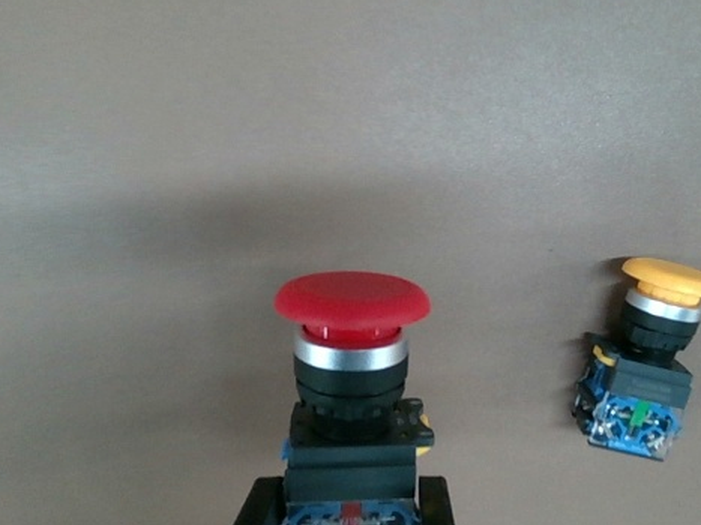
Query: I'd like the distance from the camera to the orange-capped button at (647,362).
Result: around 224 mm
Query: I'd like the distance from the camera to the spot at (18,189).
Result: around 260 mm
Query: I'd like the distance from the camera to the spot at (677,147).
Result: around 233 mm
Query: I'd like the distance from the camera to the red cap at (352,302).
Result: around 145 mm
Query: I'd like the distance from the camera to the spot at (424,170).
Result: around 243 mm
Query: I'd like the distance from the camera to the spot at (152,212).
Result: around 256 mm
